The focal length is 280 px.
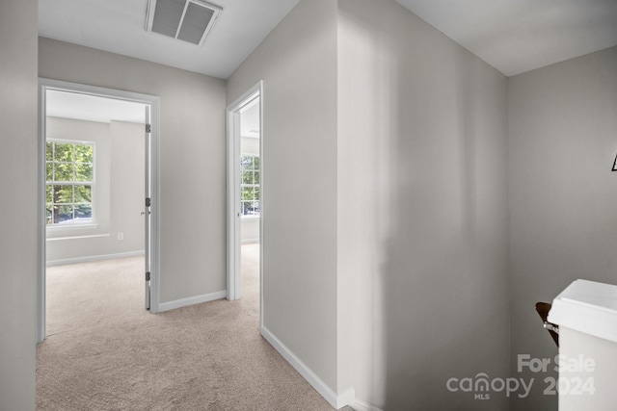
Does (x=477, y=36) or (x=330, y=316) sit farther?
(x=477, y=36)

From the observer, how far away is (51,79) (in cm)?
239

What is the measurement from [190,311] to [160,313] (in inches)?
11.3

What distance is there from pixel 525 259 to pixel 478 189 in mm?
1015

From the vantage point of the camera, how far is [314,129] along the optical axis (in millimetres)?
1794

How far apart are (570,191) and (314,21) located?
2.77 m

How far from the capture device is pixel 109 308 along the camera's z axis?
2979 millimetres

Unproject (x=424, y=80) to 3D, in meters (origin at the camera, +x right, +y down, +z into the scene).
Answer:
(0.86, -0.92, 2.08)

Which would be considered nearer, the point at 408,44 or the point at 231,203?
the point at 408,44

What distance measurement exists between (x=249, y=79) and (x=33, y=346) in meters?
2.47

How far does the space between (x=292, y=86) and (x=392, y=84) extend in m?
0.69

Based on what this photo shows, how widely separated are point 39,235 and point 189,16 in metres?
2.14

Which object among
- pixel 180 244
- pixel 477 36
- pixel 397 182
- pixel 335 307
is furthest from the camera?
pixel 180 244

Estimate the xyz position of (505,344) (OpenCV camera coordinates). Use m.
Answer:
(2.05, 1.44, 2.94)

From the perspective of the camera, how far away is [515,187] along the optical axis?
2.98 m

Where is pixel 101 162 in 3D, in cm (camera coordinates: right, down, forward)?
(-394, -83, 539)

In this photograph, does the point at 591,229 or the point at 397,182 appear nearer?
the point at 397,182

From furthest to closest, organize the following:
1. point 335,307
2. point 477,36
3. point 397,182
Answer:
point 477,36 → point 397,182 → point 335,307

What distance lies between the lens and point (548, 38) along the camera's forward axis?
2.31 m

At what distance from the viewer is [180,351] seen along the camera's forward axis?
2164mm

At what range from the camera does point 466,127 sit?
95.8 inches

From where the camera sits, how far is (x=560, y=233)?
8.92ft

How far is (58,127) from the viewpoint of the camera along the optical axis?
16.4 ft
